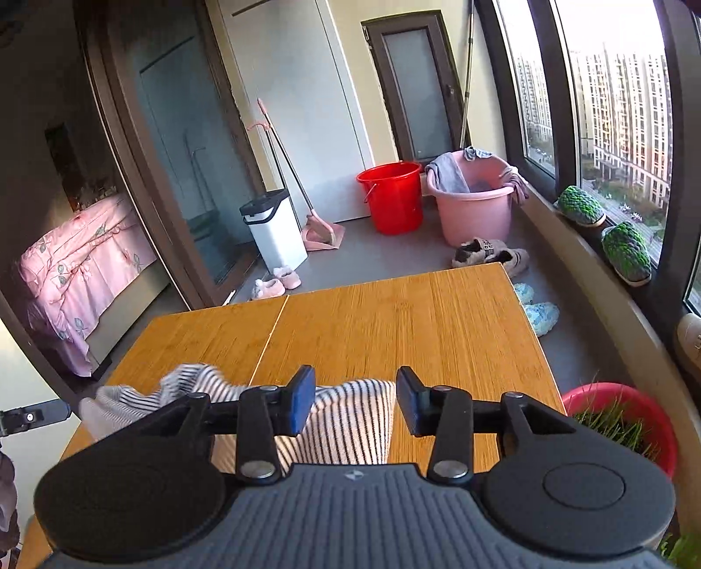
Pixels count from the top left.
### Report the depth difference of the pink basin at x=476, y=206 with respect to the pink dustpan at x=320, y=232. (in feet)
-1.8 feet

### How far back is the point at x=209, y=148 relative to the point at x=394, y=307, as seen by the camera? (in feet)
4.3 feet

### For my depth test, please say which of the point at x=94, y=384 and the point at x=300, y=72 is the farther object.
the point at x=300, y=72

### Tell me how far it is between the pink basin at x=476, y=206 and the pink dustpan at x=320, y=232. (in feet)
2.8 feet

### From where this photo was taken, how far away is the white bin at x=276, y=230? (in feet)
4.9 feet

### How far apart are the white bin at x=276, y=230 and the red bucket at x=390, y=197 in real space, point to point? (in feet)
1.9 feet

